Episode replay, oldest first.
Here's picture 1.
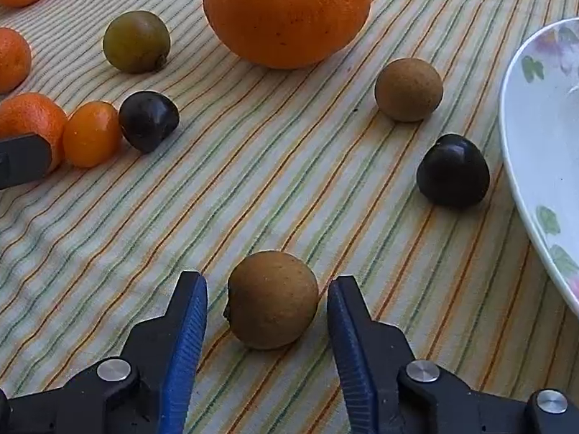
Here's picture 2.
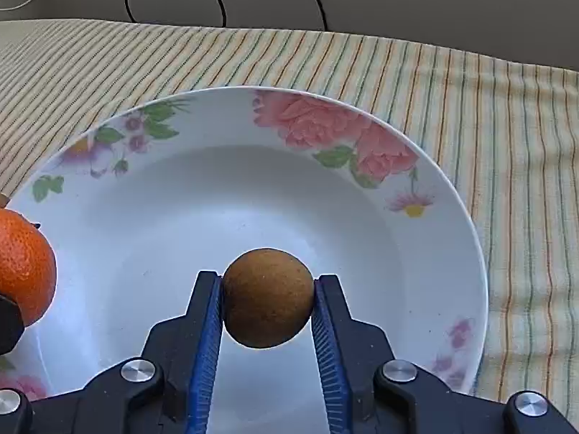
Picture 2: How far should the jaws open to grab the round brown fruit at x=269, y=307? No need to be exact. 23 mm
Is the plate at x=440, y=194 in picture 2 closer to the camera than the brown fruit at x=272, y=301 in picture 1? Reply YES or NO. NO
